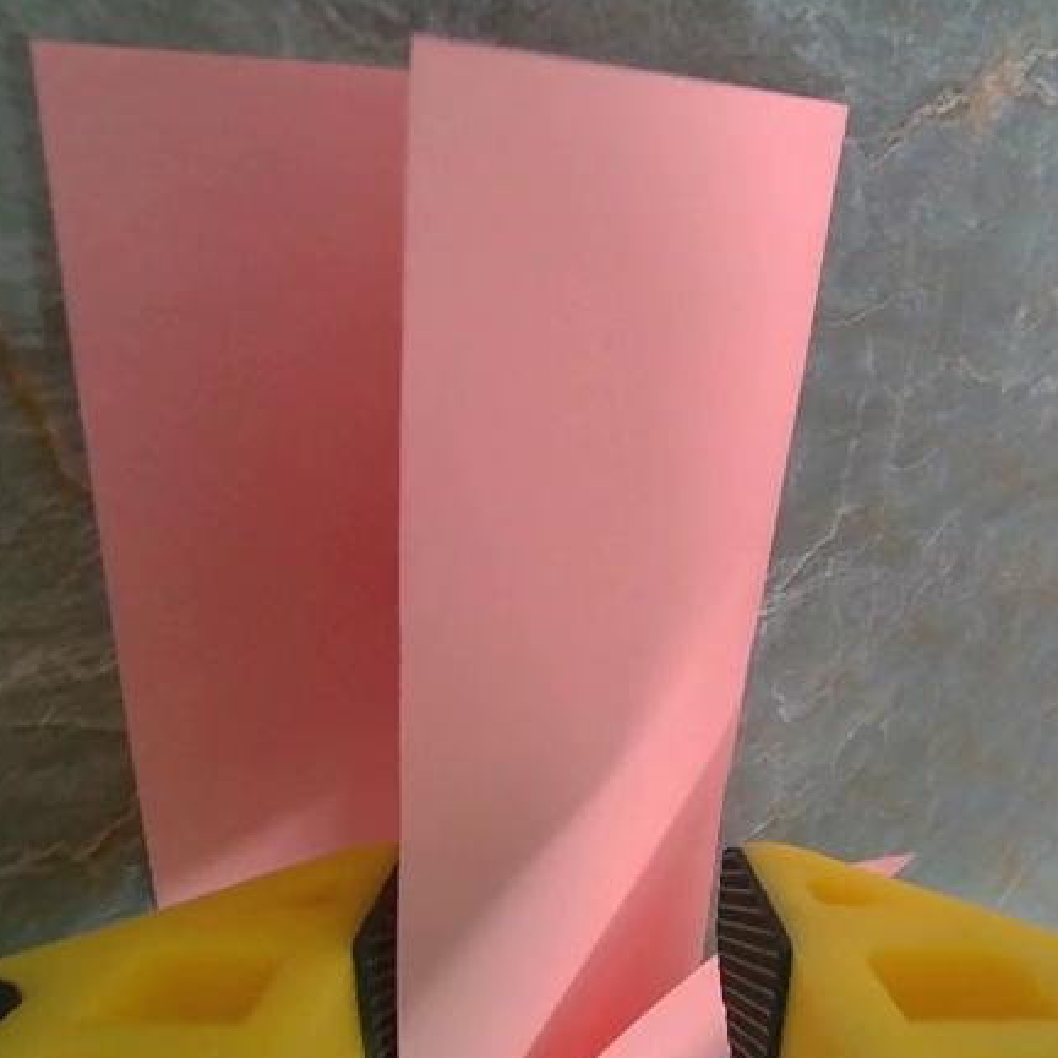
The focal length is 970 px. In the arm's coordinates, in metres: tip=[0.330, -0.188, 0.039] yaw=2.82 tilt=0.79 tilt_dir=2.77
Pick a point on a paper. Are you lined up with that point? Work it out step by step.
Paper: at (224, 184)
Where the gripper would land if lowered vertically: (409, 759)
Gap right in the picture ≈ -0.010 m
Gap up in the picture ≈ 0.064 m
Picture right, in the arm's axes = (cos(yaw), sin(yaw)) = (cos(2.82), sin(2.82)) = (-0.949, 0.316)
Picture up, in the arm's axes = (-sin(yaw), cos(yaw)) = (-0.316, -0.949)
Move = gap right * picture right + gap up * picture up = -0.010 * (-0.949, 0.316) + 0.064 * (-0.316, -0.949) = (-0.011, -0.064) m
Target = tip + move = (0.330, -0.188) + (-0.011, -0.064) = (0.319, -0.252) m
Length of the move = sqrt((-0.011)^2 + (-0.064)^2) = 0.065 m
Lined up (within 0.02 m)? 0.065 >= 0.02, so no
